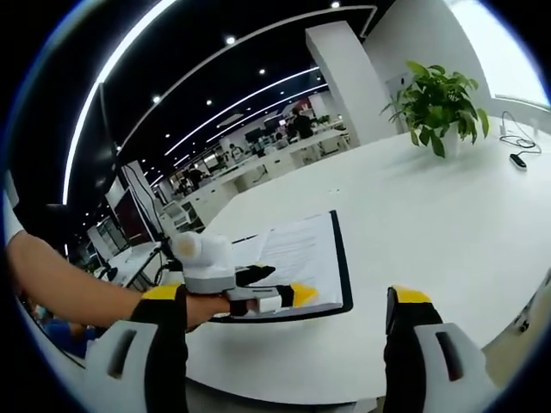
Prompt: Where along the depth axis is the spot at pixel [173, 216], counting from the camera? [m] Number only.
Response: 3.06

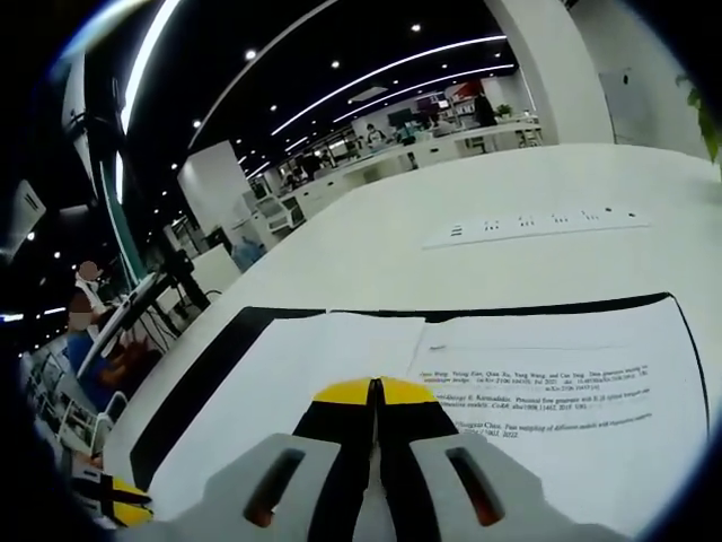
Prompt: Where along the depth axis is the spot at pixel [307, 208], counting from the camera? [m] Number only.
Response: 2.59

